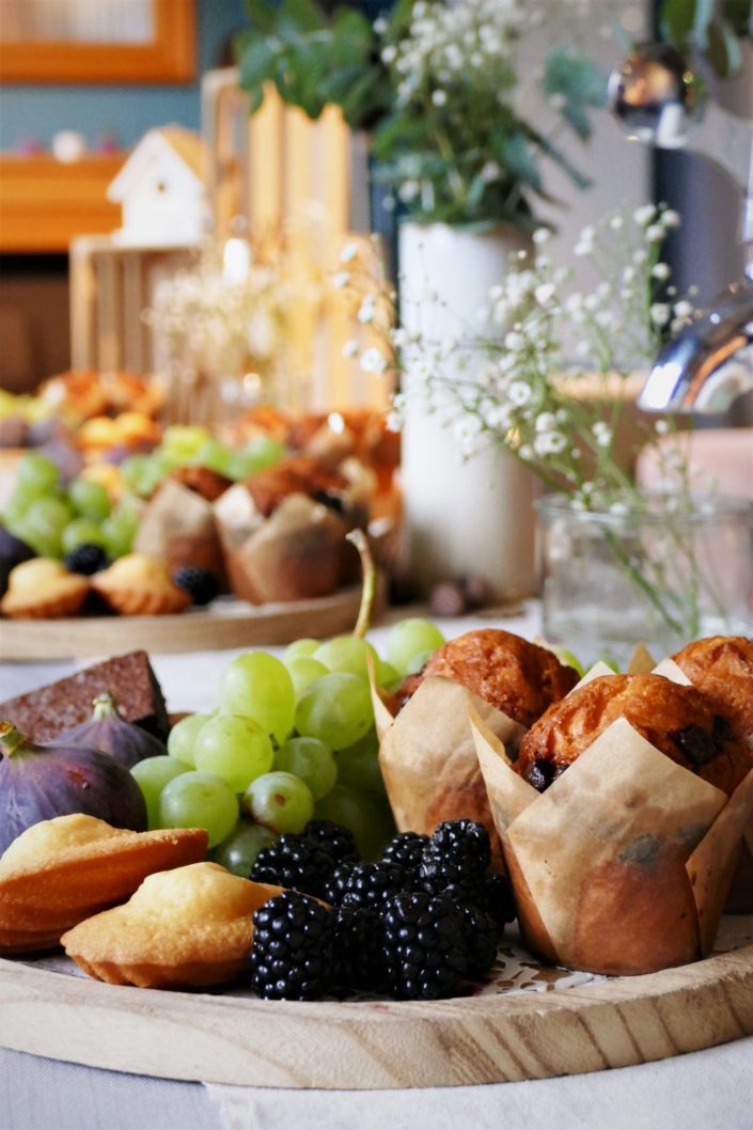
Along the optical axis, what's the offset from the pile of blackberry near (378, 913) to the purple fig near (113, 735)?
137 mm.
How far away from the viewer does the chocolate chip muffin near (498, 674) sit?
869 mm.
Tell me the distance between the purple fig near (113, 735) and the pile of blackberry near (378, 913).
184 mm.
Would the white ceramic vase be more than 2000 mm from the camera in this shot?
No.
Please determine how far apart the point at (123, 881) and the chocolate chip muffin near (498, 674) are.
173 mm.
Tell me which of the point at (531, 910) and the point at (424, 116) is more distant from the lens.
The point at (424, 116).
how far apart the brown parchment wrapper near (438, 756) and the white ceramic vase near (433, 454)
666 mm.
